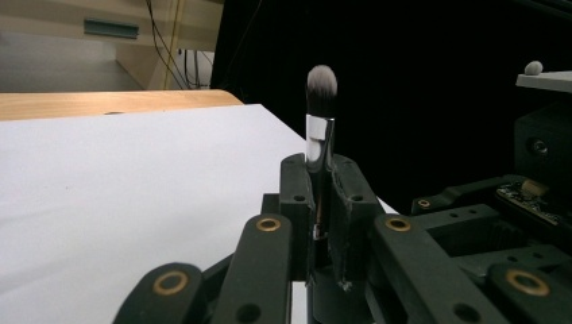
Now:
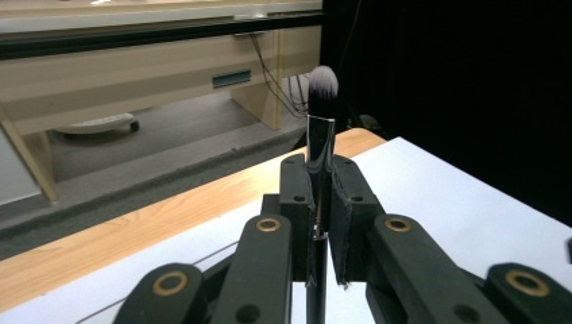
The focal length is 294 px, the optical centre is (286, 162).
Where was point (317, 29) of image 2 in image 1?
[219, 7]
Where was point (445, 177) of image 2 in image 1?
[289, 143]
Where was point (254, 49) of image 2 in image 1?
[145, 4]
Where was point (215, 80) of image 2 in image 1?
[87, 24]
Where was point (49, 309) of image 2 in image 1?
out of view
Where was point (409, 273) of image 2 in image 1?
on the gripper
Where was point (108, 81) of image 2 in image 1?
out of view
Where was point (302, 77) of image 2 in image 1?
[200, 54]
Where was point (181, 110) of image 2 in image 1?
[41, 55]
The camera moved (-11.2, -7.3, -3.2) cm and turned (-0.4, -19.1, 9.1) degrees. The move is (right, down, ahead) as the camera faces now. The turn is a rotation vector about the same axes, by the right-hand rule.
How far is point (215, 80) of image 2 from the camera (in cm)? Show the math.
Same point in image 1: (87, 24)
Lens distortion: small
Without the rotation = (87, 24) rotated by (0.4, 19.1, -9.1) degrees = (191, 64)
Disparity in x = 191 − 215 = -24 px
Pixels from centre = 191 − 286 = -95 px
Depth = (focal length × move right − pixels from centre × move ahead) ÷ disparity = (294 × (-11.2) − (-95) × (-3.2)) ÷ (-24) = (-3292.8 − 304) ÷ (-24) = -3596.8 ÷ (-24) = 149.9 cm
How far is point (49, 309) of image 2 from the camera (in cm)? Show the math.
Same point in image 1: out of view, so can't triangulate
Depth ≈ 29.4 cm
